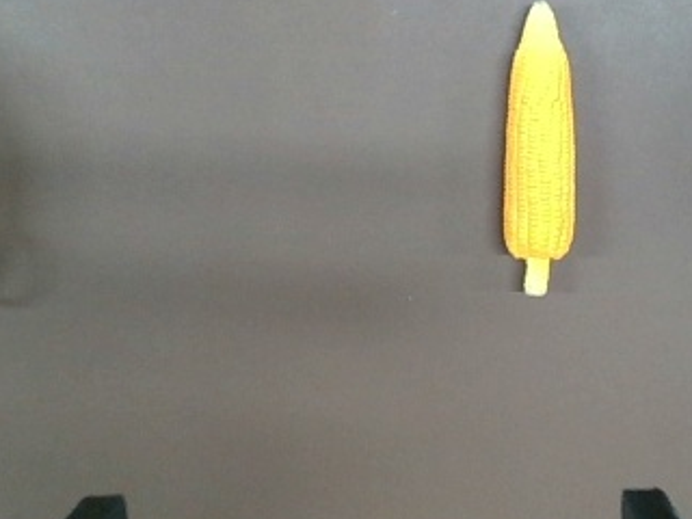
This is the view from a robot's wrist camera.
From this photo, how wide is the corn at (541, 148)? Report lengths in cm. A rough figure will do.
5 centimeters
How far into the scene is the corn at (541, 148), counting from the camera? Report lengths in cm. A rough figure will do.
58 centimeters
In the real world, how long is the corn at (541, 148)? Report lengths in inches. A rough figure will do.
8 inches
